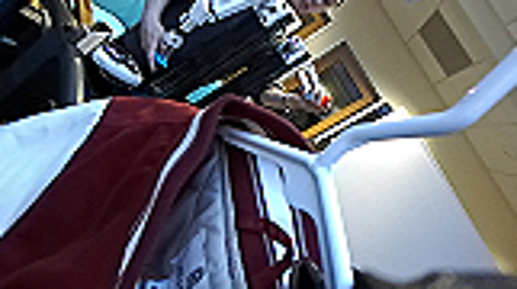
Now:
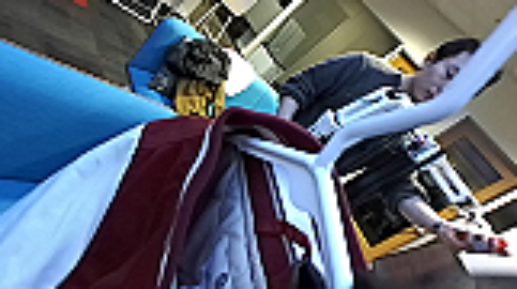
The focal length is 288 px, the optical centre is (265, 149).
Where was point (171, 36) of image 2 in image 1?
out of view
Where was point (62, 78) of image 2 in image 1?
out of view
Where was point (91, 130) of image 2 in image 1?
out of view
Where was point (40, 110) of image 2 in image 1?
out of view
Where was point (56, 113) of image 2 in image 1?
out of view
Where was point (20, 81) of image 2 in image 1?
out of view
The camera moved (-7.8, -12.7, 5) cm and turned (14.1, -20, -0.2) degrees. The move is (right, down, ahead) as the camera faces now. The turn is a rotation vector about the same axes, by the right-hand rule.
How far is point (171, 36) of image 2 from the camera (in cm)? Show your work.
Match in image 1: out of view, so can't triangulate
Estimated depth ≈ 155.5 cm
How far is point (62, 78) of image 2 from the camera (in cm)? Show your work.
Match in image 1: out of view, so can't triangulate
Estimated depth ≈ 68.3 cm
